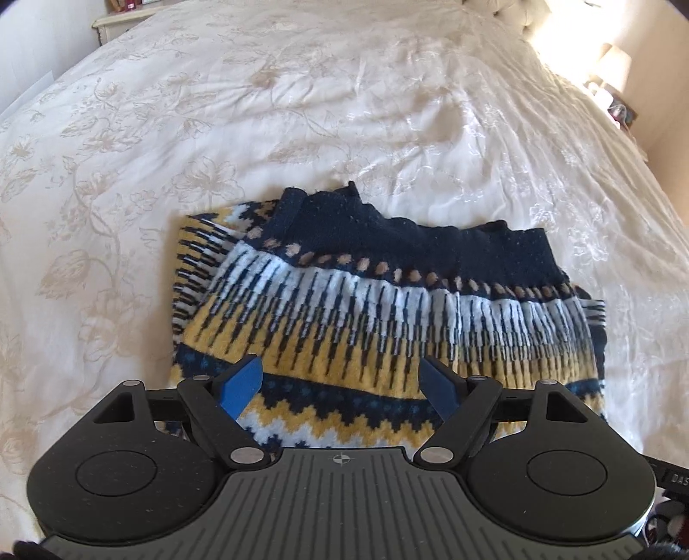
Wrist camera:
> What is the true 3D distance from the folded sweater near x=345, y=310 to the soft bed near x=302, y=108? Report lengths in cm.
Roughly 28 centimetres.
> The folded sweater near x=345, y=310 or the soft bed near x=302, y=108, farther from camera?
I think the soft bed.
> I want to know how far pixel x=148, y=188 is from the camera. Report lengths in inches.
The camera is 10 inches from pixel x=148, y=188.
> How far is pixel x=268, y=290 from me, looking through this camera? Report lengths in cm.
It's 23 centimetres away.
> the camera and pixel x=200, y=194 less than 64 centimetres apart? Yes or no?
Yes.
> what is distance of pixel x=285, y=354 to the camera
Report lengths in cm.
Roughly 21 centimetres.
